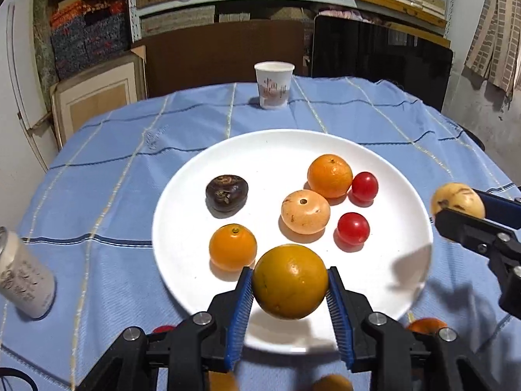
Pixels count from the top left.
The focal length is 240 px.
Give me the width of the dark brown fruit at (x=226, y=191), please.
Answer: 4.1 cm.
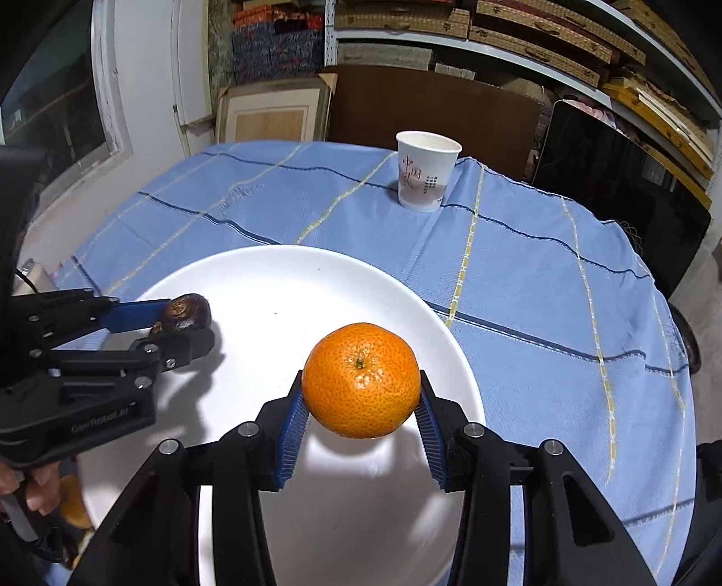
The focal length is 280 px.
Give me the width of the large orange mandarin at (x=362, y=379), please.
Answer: 4.3 cm.
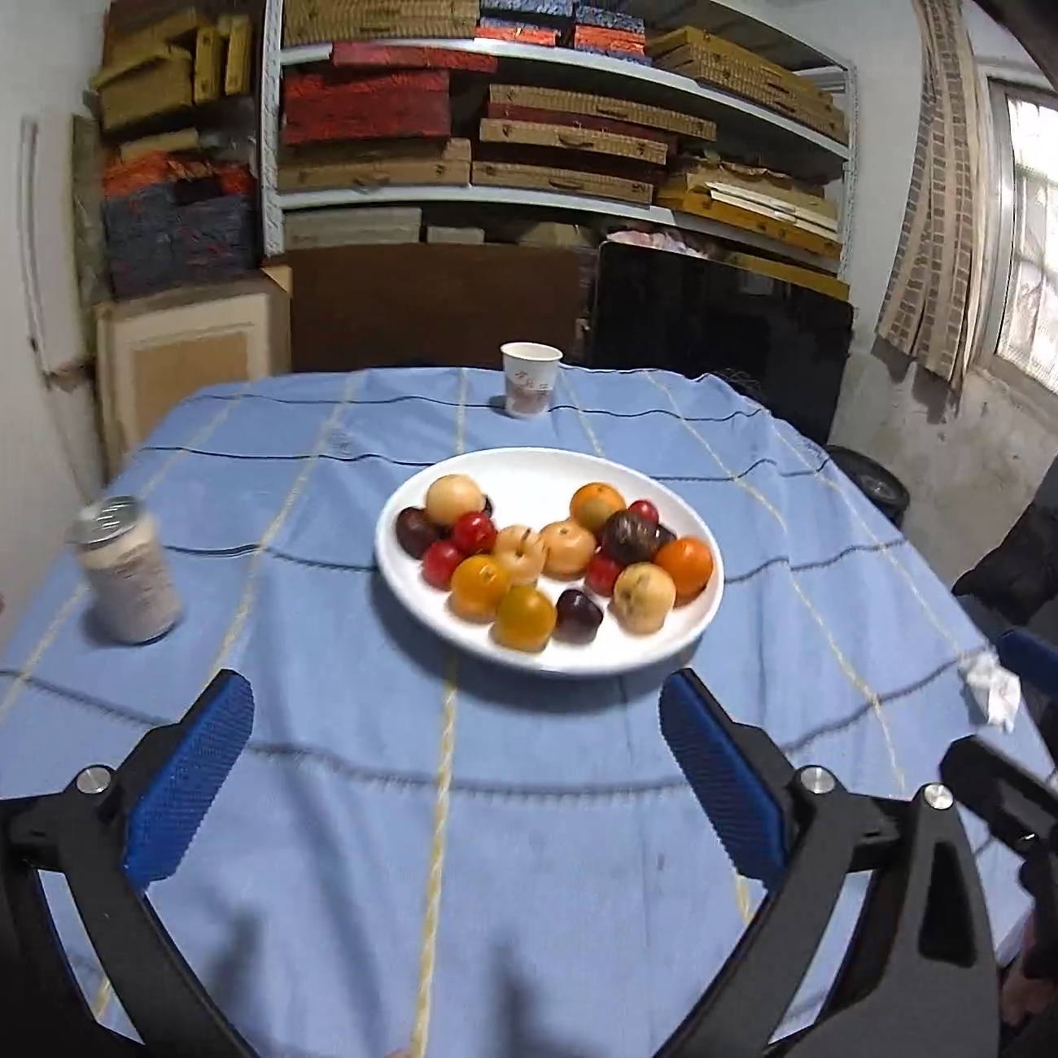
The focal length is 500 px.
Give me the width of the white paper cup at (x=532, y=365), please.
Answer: 6.1 cm.
